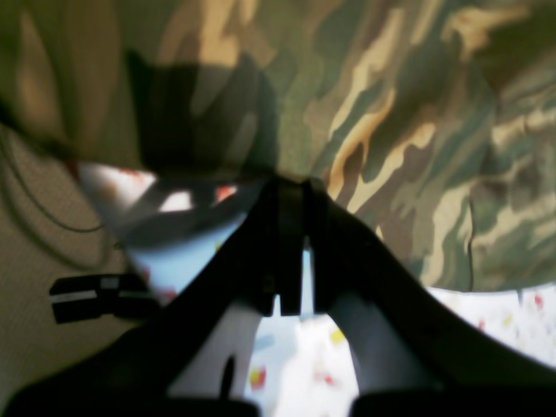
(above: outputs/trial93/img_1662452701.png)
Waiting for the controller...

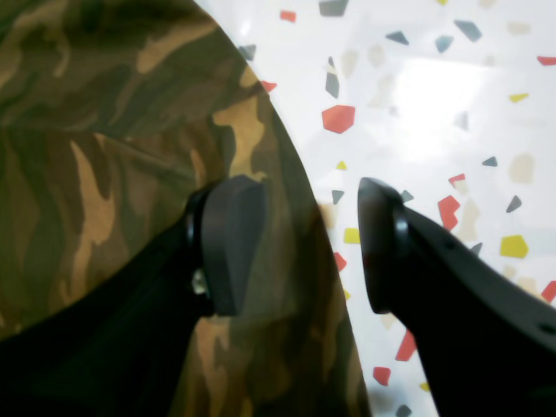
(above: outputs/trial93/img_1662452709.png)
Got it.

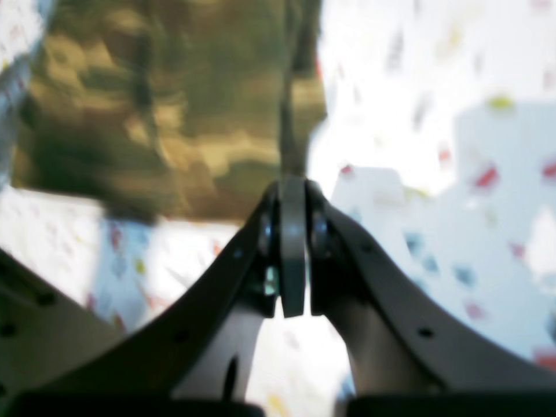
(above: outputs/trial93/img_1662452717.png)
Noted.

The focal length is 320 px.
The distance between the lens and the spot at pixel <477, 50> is 13 cm.
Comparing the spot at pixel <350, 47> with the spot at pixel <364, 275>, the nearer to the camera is the spot at pixel <364, 275>.
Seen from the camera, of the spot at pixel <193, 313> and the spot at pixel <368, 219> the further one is the spot at pixel <368, 219>.
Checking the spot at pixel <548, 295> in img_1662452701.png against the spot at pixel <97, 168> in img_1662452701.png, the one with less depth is the spot at pixel <97, 168> in img_1662452701.png.
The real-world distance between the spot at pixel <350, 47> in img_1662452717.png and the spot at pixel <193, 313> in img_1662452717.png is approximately 14 cm.
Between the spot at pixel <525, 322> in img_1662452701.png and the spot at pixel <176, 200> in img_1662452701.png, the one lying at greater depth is the spot at pixel <525, 322> in img_1662452701.png.
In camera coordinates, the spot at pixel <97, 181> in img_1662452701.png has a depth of 10 cm.
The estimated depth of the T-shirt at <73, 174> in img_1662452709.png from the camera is 15 cm.
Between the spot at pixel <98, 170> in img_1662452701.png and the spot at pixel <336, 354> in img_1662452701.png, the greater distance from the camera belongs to the spot at pixel <336, 354> in img_1662452701.png.
